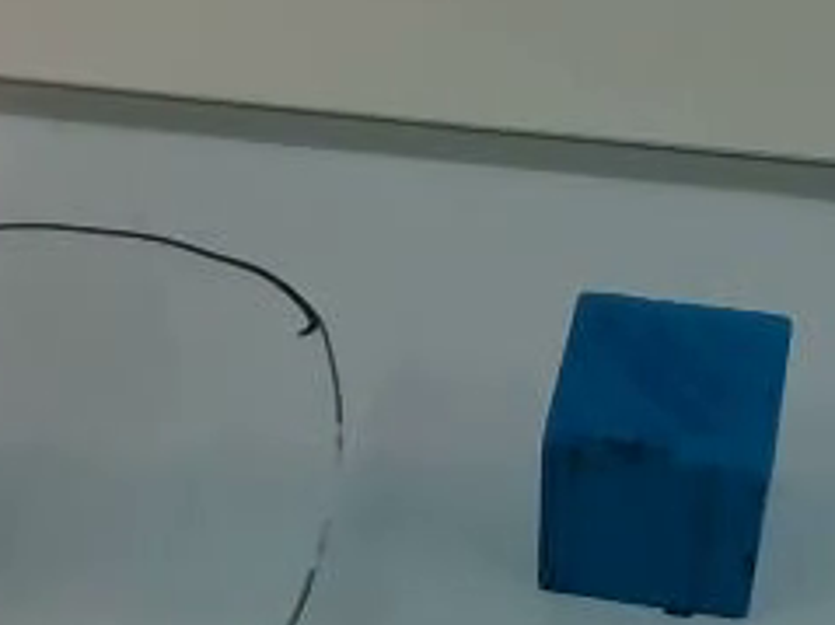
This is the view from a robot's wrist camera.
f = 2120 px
Q1. If the circle were pushed sideways until it fit snugly against the blue cube at <665, 448>, which way would it travel in the photo, right or left?
A1. right

Q2. Would pushing the blue cube at <665, 448> to the right, as seen from the camera, move it toward the circle?
A2. no

Q3. Sliding a ruler held flat across the picture from its top edge downward, which of the blue cube at <665, 448> or the circle does the ruler reach first?
A3. the blue cube

